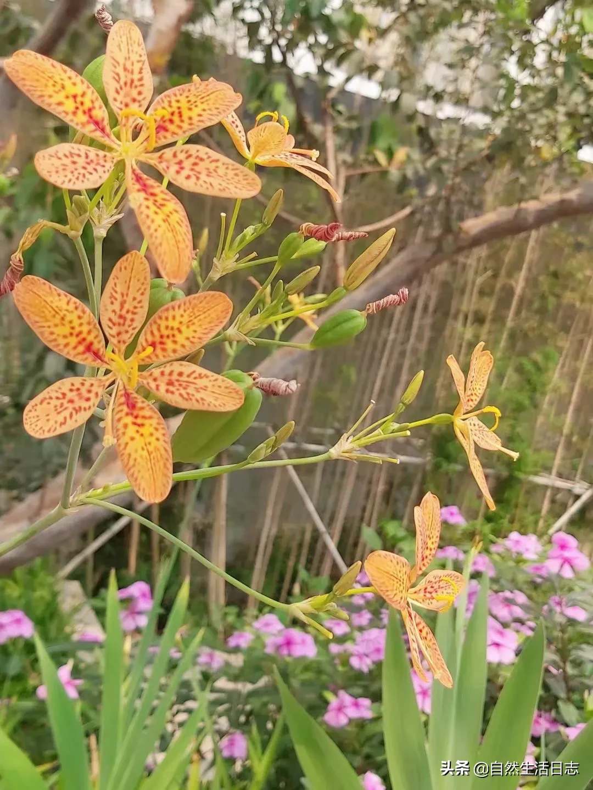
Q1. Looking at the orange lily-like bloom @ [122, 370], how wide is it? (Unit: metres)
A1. The true width of the orange lily-like bloom @ [122, 370] is 0.049 m.

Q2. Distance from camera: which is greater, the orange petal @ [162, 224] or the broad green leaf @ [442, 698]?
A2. Of the orange petal @ [162, 224] and the broad green leaf @ [442, 698], the camera is farther from the broad green leaf.

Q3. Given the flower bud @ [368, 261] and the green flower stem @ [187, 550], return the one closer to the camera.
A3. Between the flower bud @ [368, 261] and the green flower stem @ [187, 550], the one more in the foreground is the green flower stem.

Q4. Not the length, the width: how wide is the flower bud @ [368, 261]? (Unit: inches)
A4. The breadth of the flower bud @ [368, 261] is about 0.2 in.

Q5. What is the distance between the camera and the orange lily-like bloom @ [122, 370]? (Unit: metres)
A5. Along the camera's viewing axis, the orange lily-like bloom @ [122, 370] is 0.160 m out.

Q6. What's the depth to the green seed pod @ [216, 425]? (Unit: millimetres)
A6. The distance from the camera to the green seed pod @ [216, 425] is 166 mm.

